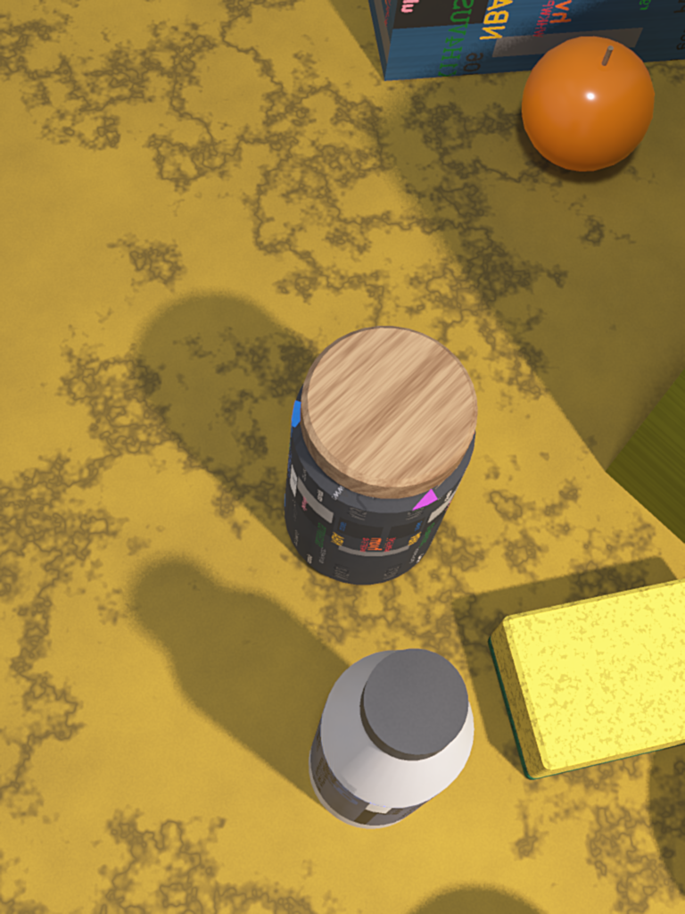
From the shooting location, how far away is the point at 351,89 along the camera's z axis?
58.0 cm

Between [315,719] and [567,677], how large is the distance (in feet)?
0.328

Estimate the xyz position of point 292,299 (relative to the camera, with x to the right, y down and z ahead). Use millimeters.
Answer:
(-22, -71, 533)

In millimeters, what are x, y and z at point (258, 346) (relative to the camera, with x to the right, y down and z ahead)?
(-37, -49, 523)

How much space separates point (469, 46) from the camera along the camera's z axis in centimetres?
56.9

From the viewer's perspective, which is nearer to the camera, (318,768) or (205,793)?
(318,768)

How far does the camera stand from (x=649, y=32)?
579 millimetres

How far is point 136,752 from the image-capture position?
1.487 ft

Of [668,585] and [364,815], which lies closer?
[364,815]

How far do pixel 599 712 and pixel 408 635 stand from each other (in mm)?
83

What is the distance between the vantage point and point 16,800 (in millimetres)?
443

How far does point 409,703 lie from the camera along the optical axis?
0.333m

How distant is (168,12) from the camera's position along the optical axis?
58.9cm

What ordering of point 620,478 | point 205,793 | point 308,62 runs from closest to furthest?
point 205,793
point 620,478
point 308,62

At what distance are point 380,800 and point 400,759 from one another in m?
0.031

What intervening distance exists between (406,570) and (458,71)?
0.262m

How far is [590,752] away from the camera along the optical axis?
432 mm

